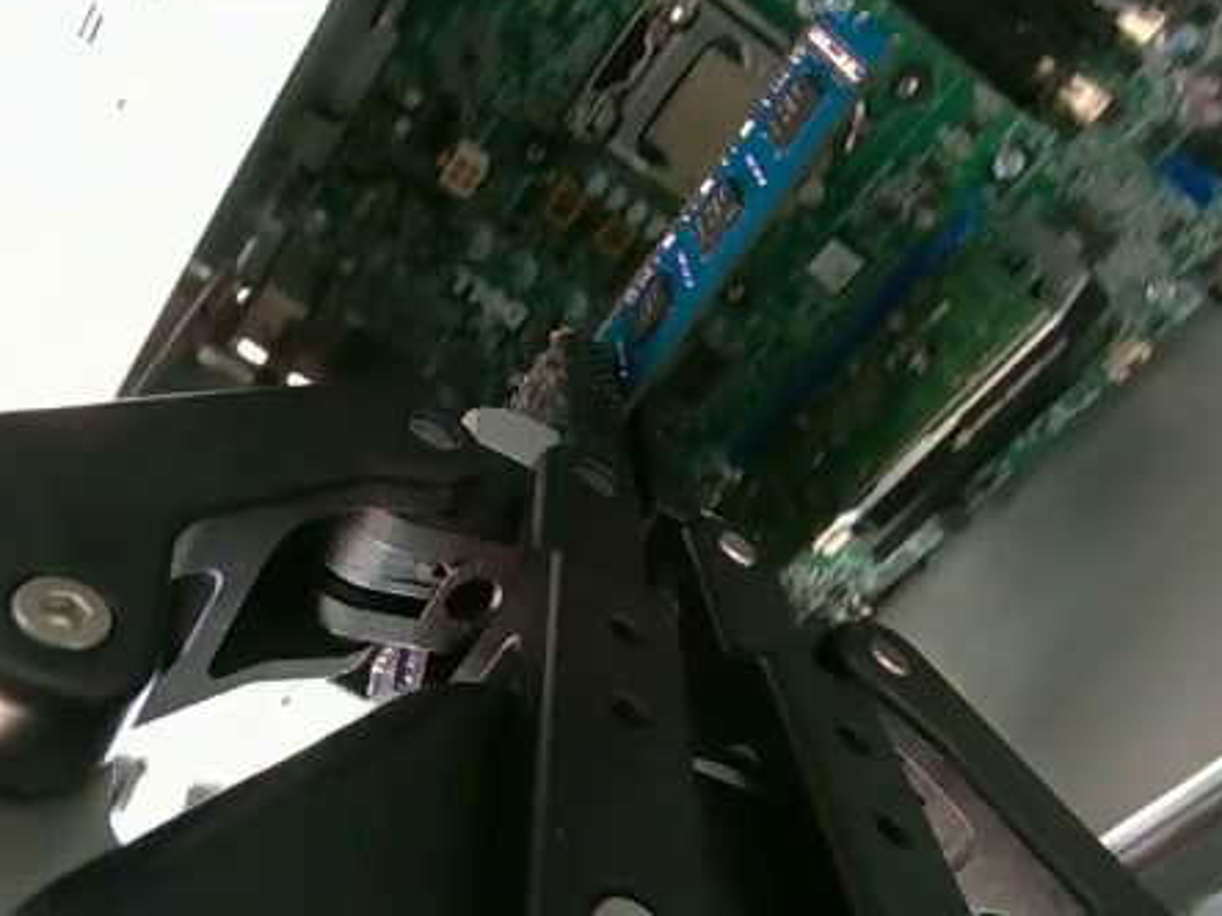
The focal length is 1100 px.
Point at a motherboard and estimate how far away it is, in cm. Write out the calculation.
Position in the image: (1010, 172)
Edge pixels: (407, 5), (1181, 320)
Apparent size = sqrt((1181 - 407)^2 + (320 - 5)^2) = 836 px
Real size: about 25.4 cm
Depth = focal length * real size / apparent size = 1100 * 25.4 / 836 = 33.4 cm
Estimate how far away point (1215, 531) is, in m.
0.30
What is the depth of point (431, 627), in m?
0.12
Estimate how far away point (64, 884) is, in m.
0.06
